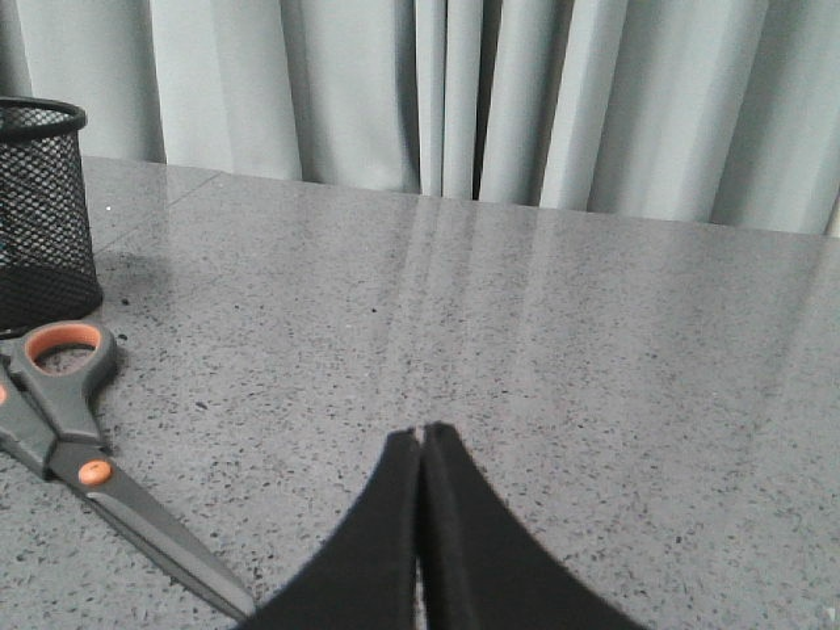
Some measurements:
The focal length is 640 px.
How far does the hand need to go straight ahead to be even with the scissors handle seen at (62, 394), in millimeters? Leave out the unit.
128
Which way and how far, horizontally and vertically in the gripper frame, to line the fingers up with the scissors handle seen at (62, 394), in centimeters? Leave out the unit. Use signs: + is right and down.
[-14.0, 5.2]
